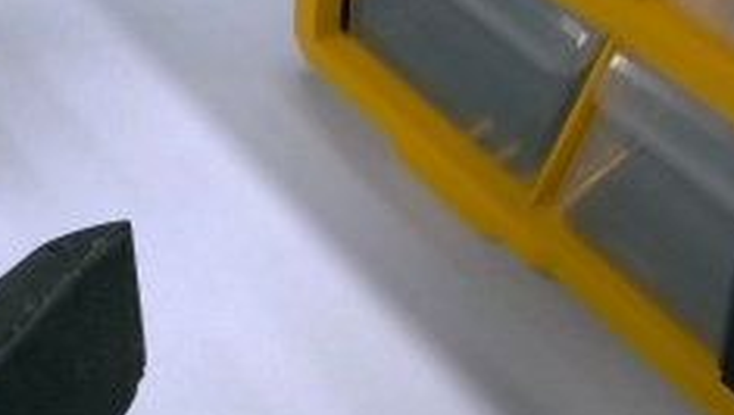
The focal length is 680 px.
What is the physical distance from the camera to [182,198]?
274 mm

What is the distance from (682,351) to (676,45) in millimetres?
109

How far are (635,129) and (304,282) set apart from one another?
0.129m

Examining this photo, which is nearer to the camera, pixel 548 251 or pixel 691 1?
pixel 691 1

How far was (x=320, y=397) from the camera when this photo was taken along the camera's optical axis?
0.230 meters

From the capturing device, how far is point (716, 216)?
0.202m

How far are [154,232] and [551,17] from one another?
164mm

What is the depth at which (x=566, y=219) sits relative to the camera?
25.0 centimetres

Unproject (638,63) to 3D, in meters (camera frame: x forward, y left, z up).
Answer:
(0.185, -0.074, 0.039)

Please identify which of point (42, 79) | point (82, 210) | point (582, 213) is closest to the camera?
point (582, 213)

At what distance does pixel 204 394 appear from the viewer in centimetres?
22.7

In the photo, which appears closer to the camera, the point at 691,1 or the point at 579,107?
the point at 691,1

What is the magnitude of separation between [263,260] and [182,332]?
0.041m

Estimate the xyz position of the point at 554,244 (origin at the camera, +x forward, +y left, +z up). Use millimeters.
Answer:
(248, -69, -14)

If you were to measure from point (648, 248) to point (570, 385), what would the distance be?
0.184ft

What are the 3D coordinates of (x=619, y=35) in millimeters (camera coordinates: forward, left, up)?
(186, -70, 47)

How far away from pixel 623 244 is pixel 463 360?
6.9cm

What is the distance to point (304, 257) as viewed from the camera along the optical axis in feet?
0.861

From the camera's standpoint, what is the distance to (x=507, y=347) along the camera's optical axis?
24.7 centimetres

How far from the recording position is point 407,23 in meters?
0.270

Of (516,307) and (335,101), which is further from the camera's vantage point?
(335,101)

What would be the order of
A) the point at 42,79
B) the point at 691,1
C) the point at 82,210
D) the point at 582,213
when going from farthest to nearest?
1. the point at 42,79
2. the point at 82,210
3. the point at 582,213
4. the point at 691,1

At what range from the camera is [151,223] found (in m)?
0.265
